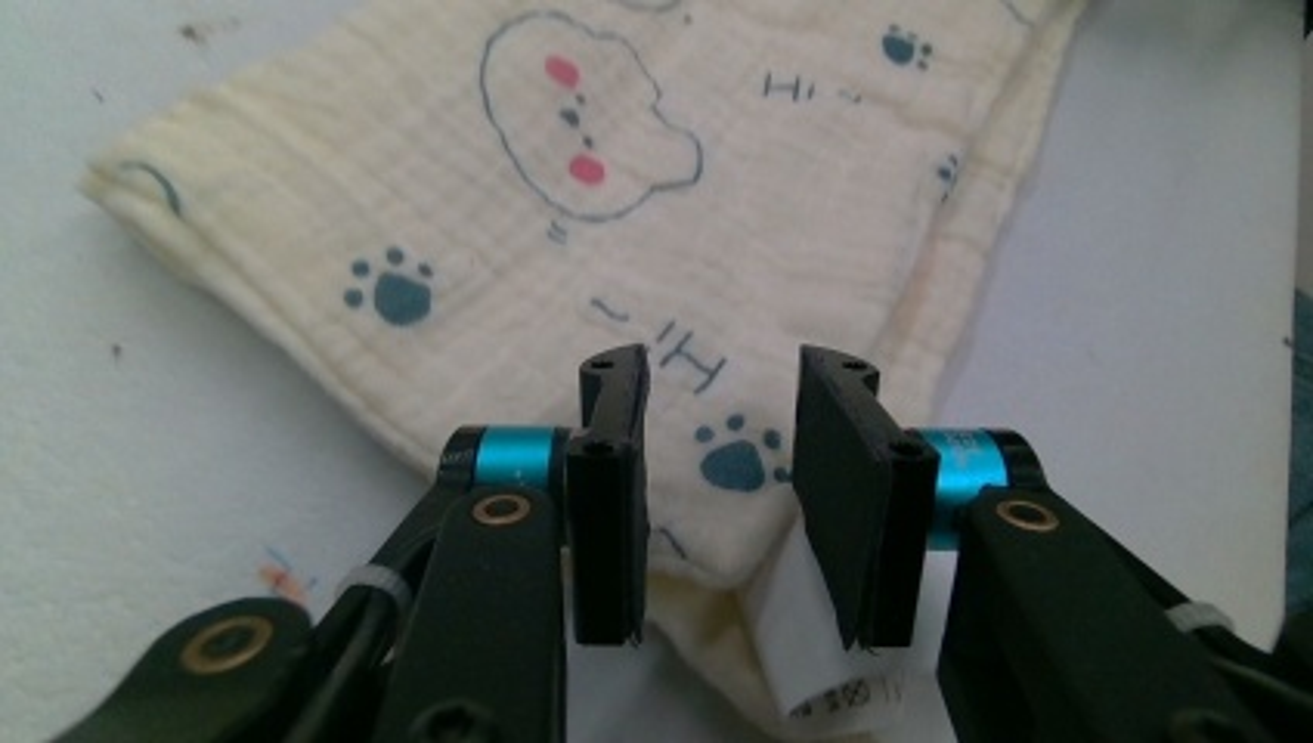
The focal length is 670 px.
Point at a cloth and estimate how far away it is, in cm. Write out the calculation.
Location: (509, 187)
Endpoints: (124, 135), (939, 370)
Apparent size = sqrt((939 - 124)**2 + (370 - 135)**2) = 848 px
Real size ~ 15.1 cm
Depth = focal length * real size / apparent size = 670 * 15.1 / 848 = 11.9 cm
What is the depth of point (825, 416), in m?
0.089
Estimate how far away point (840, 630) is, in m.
0.080
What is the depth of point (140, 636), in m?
0.094
